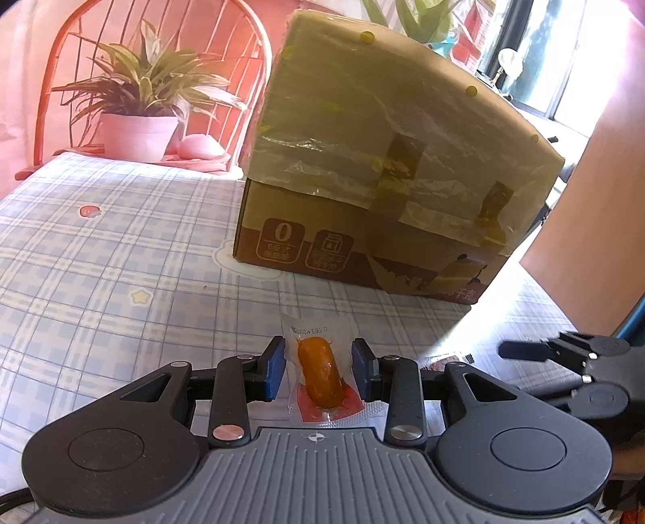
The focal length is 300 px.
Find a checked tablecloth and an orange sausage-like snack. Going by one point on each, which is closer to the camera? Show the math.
Checked tablecloth: pixel (121, 262), depth ≈ 21.5 cm
Orange sausage-like snack: pixel (321, 373), depth ≈ 13.4 cm
Depths: 13.4 < 21.5
Answer: orange sausage-like snack
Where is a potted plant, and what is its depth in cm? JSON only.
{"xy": [137, 117], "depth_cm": 37.6}
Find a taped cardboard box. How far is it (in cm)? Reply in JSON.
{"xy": [383, 169], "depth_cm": 21.4}
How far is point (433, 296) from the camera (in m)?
0.31
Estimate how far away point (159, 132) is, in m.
0.41
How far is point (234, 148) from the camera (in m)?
0.51
